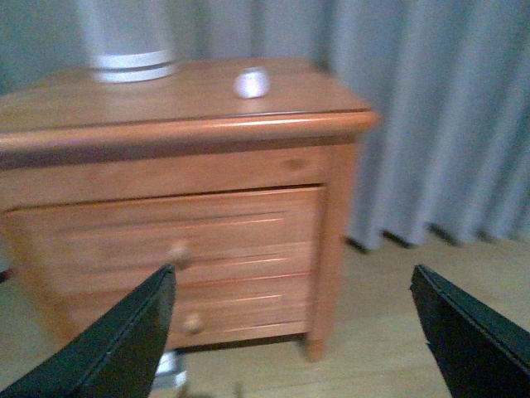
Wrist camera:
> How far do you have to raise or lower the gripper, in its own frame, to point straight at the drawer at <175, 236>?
19.0 centimetres down
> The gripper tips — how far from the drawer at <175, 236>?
roughly 36.4 centimetres
